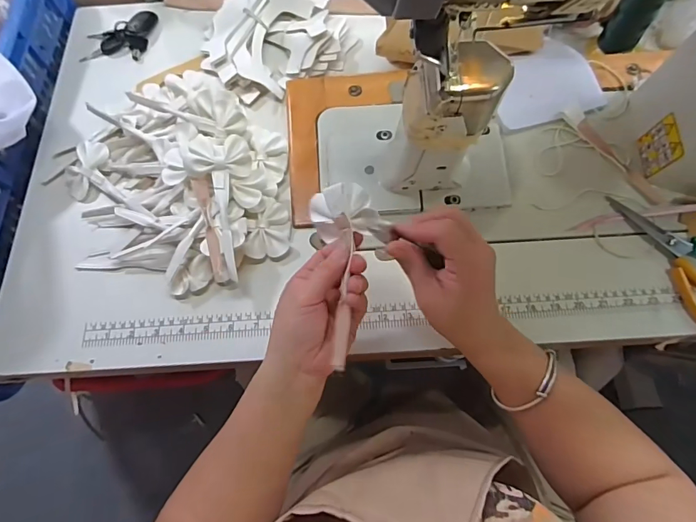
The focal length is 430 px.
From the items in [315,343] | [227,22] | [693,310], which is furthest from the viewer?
[227,22]

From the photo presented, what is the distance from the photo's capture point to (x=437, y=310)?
0.34 m

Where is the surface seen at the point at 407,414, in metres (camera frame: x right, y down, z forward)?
(0.073, 0.190, 0.537)

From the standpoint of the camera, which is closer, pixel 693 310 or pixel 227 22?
pixel 693 310

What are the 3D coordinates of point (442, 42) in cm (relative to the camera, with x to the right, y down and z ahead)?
(6.4, -14.8, 29.4)

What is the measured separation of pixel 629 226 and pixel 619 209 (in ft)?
0.07

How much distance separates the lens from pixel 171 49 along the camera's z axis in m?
0.60

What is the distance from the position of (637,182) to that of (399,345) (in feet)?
1.07

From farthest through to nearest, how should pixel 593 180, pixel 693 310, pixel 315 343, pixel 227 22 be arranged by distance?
pixel 227 22 → pixel 593 180 → pixel 693 310 → pixel 315 343

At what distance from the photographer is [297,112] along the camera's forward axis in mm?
521

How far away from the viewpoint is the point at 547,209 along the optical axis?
18.88 inches

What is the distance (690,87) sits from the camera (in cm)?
42.5

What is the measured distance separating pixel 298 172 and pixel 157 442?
2.968ft

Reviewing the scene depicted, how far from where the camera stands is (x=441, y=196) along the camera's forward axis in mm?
478

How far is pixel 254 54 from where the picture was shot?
1.817 ft

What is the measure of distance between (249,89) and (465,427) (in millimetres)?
501

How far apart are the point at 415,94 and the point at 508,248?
205 millimetres

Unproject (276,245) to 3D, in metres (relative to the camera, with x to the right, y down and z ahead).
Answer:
(-0.076, -0.017, 0.466)

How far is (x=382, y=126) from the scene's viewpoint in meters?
0.50

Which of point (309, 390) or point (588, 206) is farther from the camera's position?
point (588, 206)

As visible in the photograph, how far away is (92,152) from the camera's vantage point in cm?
50.3

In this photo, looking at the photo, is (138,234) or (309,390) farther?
(138,234)

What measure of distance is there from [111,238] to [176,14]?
352mm
